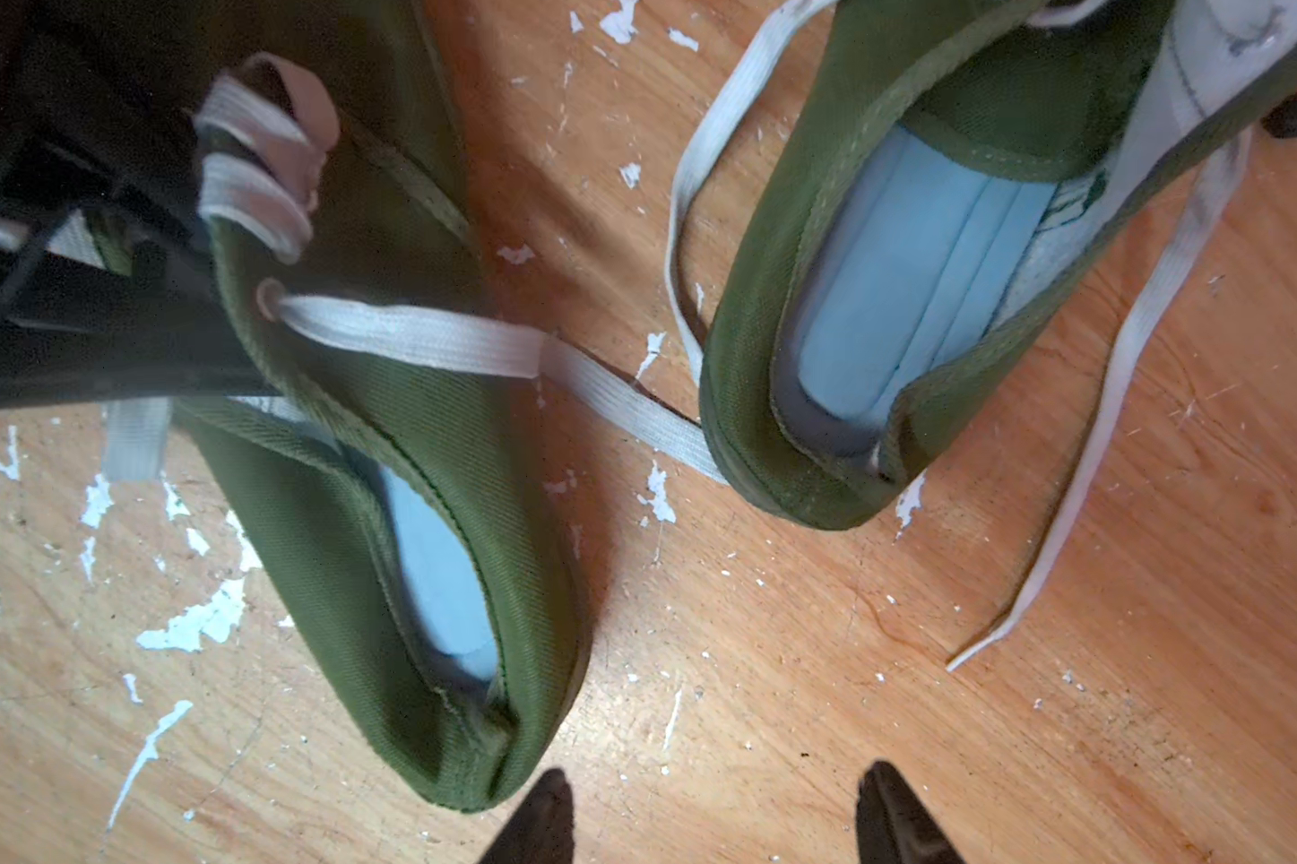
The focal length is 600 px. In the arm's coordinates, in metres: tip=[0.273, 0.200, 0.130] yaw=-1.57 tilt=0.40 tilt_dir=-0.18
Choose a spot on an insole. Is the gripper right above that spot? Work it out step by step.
Insole: pixel (933, 228)
Spot straight below the gripper: (699, 584)
Gap right in the image ≈ 0.070 m
Gap up in the image ≈ 0.109 m
Image right, in the arm's axes = (cos(yaw), sin(yaw)) = (cos(-1.57), sin(-1.57)) = (0.001, -1.000)
Image up, in the arm's axes = (-sin(yaw), cos(yaw)) = (1.000, 0.001)
Move = gap right × image right + gap up × image up = 0.070 × (0.001, -1.000) + 0.109 × (1.000, 0.001) = (0.109, -0.070) m
Target = tip + move = (0.273, 0.200) + (0.109, -0.070) = (0.382, 0.130) m
Distance to move = √(0.109² + (-0.070)²) = 0.130 m
Lined up (within 0.02 m)? 0.130 ≥ 0.02, so no
